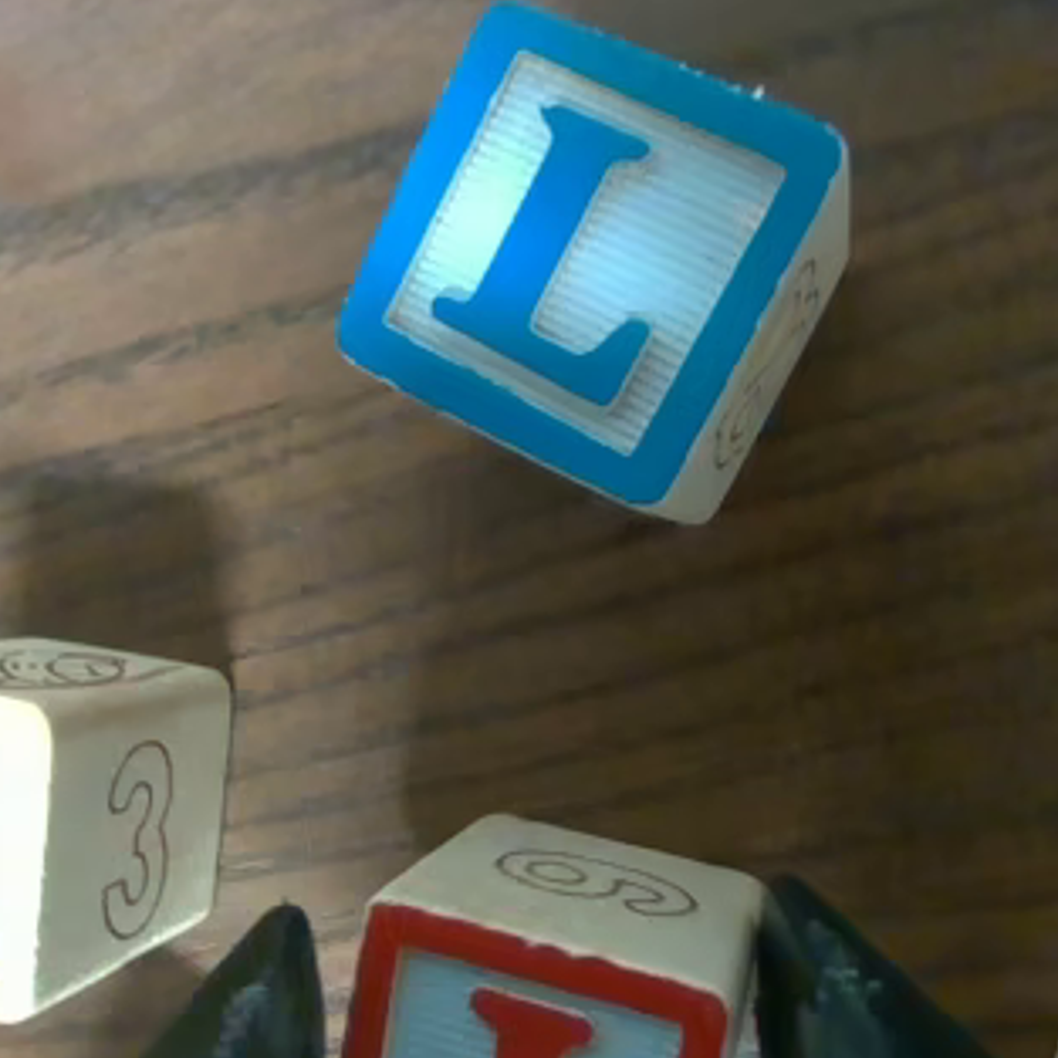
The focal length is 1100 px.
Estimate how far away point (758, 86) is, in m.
0.11
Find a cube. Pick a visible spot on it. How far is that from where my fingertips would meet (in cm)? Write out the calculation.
Where the fingertips would meet: pixel (504, 992), depth ~ 9.5 cm
Cube: pixel (603, 268), depth ~ 8.0 cm
Ahead = object depth - fingertip depth = 8.0 - 9.5 = -1.5 cm
Right of the fingertips ~ 0.7 cm
Down from the fingertips ~ -5.8 cm
Distance = sqrt(ahead**2 + right**2 + down**2) = sqrt((-1.5)**2 + 0.7**2 + (-5.8)**2) = 6.0 cm
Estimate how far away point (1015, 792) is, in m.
0.10
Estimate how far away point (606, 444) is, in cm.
8.0
